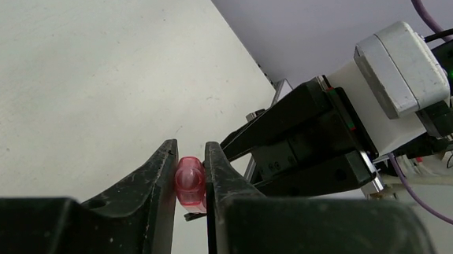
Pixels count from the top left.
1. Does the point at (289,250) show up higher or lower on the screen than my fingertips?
lower
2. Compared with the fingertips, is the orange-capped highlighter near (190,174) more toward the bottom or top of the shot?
bottom
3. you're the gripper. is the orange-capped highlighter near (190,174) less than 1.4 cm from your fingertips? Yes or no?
no
